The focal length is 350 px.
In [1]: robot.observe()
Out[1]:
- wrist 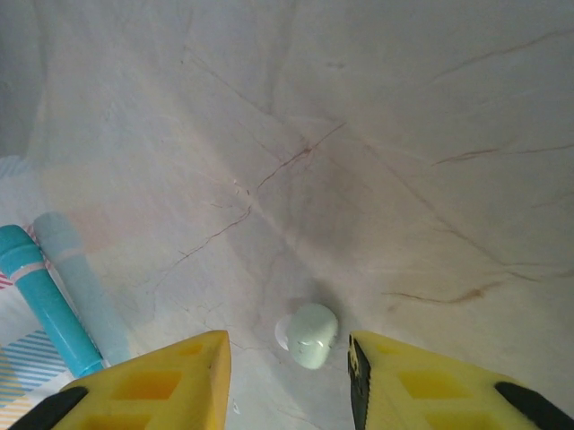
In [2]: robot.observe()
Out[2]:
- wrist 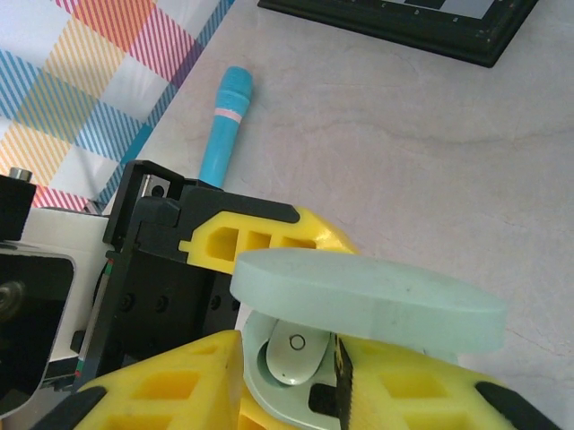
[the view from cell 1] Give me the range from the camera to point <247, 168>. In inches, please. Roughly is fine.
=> 5 in.
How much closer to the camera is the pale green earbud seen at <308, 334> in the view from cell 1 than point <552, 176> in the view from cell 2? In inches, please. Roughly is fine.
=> 7 in.
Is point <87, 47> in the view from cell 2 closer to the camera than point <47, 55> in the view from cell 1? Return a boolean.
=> False
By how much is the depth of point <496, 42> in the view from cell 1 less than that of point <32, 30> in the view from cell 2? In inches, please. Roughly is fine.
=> 16 in.
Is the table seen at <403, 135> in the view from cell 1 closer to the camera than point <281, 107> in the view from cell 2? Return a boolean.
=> True
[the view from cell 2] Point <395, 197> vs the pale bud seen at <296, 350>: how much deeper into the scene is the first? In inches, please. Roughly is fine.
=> 10 in.
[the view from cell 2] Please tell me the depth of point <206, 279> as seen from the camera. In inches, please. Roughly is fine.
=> 6 in.
